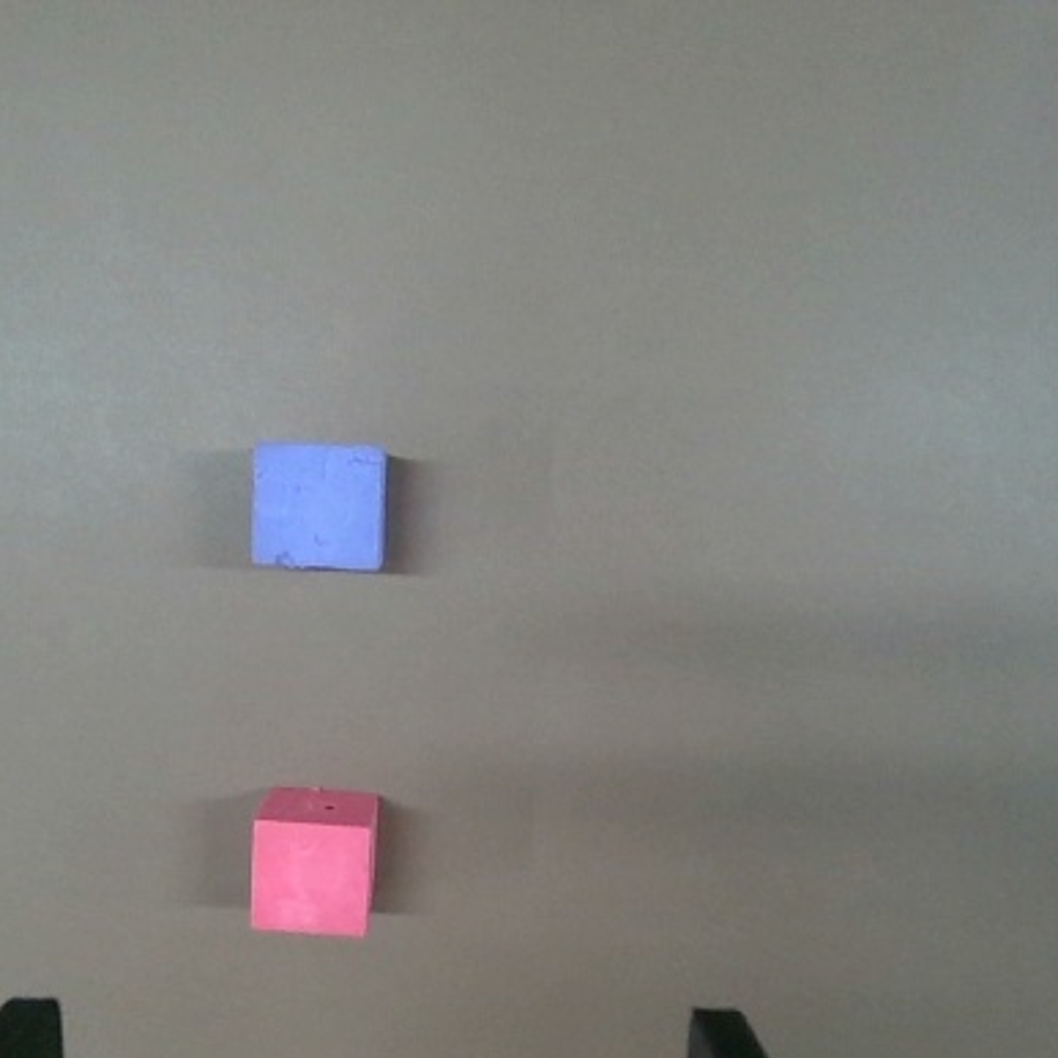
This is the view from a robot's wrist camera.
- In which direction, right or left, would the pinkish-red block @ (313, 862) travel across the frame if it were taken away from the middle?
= left
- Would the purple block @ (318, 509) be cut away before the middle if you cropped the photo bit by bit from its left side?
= yes
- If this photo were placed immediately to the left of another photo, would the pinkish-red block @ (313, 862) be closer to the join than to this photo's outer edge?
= no
